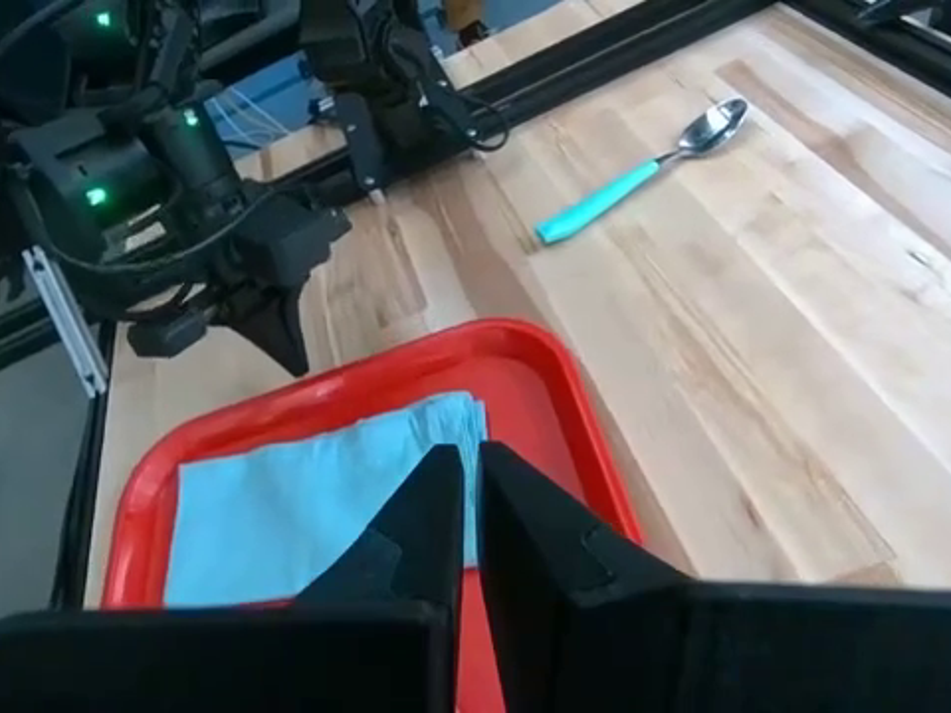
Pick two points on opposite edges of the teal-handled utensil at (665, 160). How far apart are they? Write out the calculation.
Real size ≈ 19.2 cm
Opposite edges: (544, 242), (748, 105)
Apparent size = √((748 − 544)² + (242 − 105)²) = 246 px
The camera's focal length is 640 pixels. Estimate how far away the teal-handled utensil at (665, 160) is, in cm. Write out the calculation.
Distance = focal length × real size / apparent size = 640 × 19.2 / 246 = 50.0 cm
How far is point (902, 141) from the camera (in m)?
0.452
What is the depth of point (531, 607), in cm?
6.9
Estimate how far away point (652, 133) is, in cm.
55.1
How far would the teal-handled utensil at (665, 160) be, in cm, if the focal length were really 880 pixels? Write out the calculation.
Distance = focal length × real size / apparent size = 880 × 19.2 / 246 = 68.7 cm
